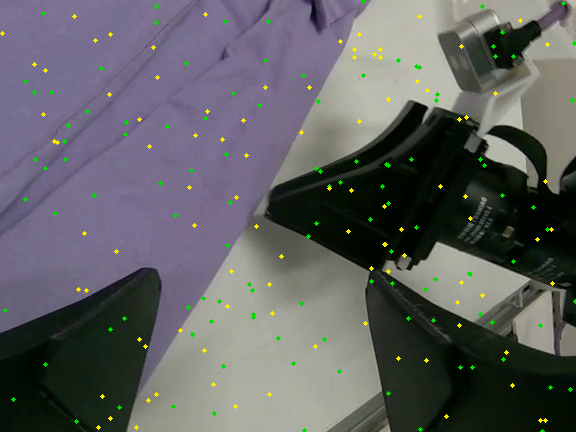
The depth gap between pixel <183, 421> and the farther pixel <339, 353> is 10.3 cm.
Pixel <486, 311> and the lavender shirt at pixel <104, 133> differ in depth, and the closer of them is the lavender shirt at pixel <104, 133>.
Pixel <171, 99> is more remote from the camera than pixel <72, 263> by 4.4 cm.
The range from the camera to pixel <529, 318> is 66.7 cm.
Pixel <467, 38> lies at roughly 22.5 cm from the camera.
